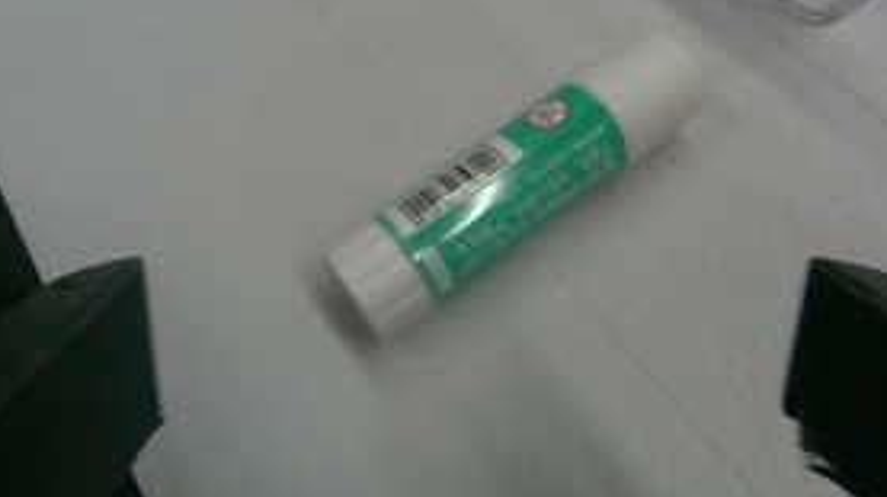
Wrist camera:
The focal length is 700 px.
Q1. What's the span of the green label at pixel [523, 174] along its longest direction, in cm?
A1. Looks like 5.5 cm.

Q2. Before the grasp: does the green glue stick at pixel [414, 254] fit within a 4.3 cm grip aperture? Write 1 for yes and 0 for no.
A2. 1

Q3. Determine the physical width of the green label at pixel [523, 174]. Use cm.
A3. 2.2 cm

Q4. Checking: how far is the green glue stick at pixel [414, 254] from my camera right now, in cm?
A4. 14.9 cm.

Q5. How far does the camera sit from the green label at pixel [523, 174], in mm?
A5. Its depth is about 154 mm.

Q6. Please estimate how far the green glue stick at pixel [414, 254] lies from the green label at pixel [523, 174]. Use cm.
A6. Around 3.0 cm.

